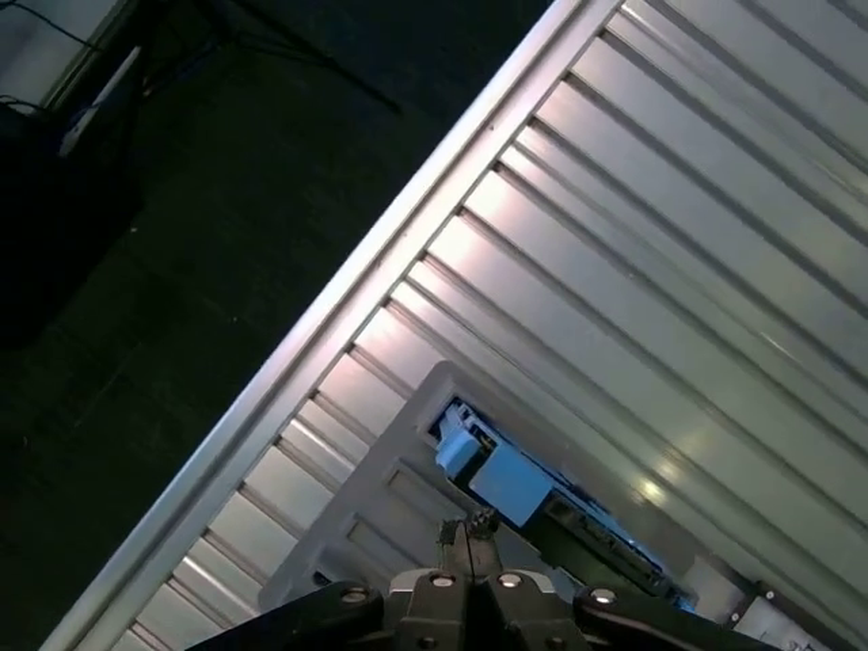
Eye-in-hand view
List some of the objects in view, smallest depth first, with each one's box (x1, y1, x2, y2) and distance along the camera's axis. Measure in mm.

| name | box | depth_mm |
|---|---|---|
| blue and black device | [431, 399, 693, 610] | 208 |
| gray plastic tray | [259, 362, 629, 610] | 351 |
| black tripod | [193, 0, 400, 113] | 1143 |

